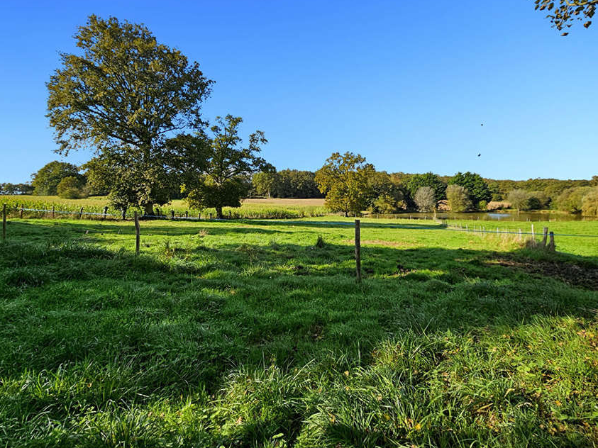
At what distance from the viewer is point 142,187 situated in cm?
2623

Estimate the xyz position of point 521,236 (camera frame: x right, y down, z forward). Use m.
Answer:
(11.93, 0.60, 16.15)

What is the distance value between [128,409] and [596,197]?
2708 inches

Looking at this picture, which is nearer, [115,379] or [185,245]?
[115,379]

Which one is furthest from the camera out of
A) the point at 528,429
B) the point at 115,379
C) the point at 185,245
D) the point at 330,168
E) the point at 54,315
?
the point at 330,168

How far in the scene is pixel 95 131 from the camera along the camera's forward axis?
81.9ft

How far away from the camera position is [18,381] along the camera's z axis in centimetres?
306

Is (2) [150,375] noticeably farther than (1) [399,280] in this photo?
No

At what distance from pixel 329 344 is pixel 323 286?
9.43ft

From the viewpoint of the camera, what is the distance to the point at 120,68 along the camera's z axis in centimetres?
2496

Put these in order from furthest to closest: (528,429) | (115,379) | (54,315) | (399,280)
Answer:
(399,280), (54,315), (115,379), (528,429)

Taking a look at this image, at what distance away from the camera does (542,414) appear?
2.84 metres

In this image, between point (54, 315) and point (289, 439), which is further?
point (54, 315)

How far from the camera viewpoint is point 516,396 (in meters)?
3.00

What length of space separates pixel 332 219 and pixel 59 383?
4513 centimetres

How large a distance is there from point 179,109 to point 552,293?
28.7m

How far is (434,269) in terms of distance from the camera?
32.6 ft

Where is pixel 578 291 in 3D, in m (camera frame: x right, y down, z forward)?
(5.90, 1.40, 6.43)

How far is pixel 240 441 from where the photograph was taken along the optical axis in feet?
8.62

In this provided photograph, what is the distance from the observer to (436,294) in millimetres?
6434

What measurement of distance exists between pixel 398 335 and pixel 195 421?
2639 mm

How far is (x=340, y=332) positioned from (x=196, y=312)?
2.51 metres

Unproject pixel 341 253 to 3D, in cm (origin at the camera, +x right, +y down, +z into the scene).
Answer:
(173, 115, 1225)
